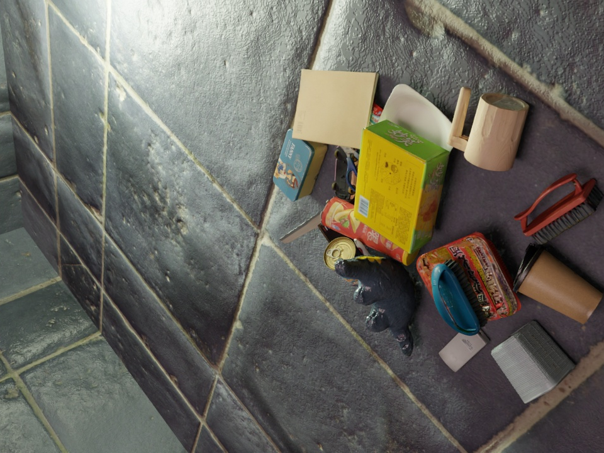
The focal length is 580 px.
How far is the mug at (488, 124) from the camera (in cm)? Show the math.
Edge pixels: (501, 93), (481, 168)
True span across the view ≈ 12.8 cm
Apparent span = √((501 − 481)² + (168 − 93)²) = 78 px
Depth = focal length × true span ÷ apparent span = 580 × 12.8 ÷ 78 = 95.2 cm
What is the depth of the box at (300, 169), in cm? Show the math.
Edge pixels: (312, 141), (290, 200)
True span across the view ≈ 14.3 cm
Apparent span = √((312 − 290)² + (200 − 141)²) = 63 px
Depth = focal length × true span ÷ apparent span = 580 × 14.3 ÷ 63 = 131.7 cm
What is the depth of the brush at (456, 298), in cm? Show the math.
Edge pixels: (439, 263), (468, 335)
True span across the view ≈ 13.9 cm
Apparent span = √((468 − 439)² + (335 − 263)²) = 78 px
Depth = focal length × true span ÷ apparent span = 580 × 13.9 ÷ 78 = 103.4 cm
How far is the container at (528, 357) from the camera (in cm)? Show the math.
Edge pixels: (511, 335), (553, 388)
True span across the view ≈ 12.4 cm
Apparent span = √((553 − 511)² + (388 − 335)²) = 68 px
Depth = focal length × true span ÷ apparent span = 580 × 12.4 ÷ 68 = 105.8 cm
